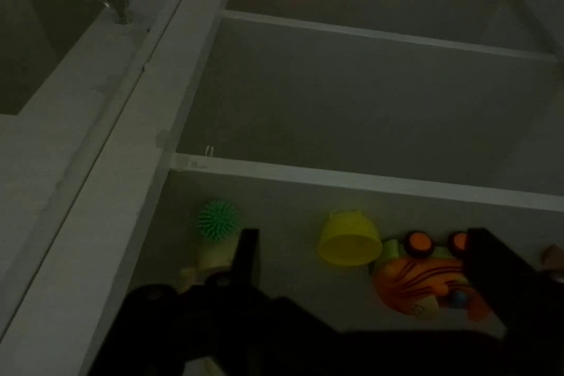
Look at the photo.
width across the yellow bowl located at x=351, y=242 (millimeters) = 55
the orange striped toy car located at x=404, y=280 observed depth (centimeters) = 36.7
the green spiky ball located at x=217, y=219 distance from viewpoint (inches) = 13.7
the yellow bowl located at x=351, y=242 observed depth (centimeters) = 34.8
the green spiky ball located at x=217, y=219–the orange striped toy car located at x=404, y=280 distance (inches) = 7.3
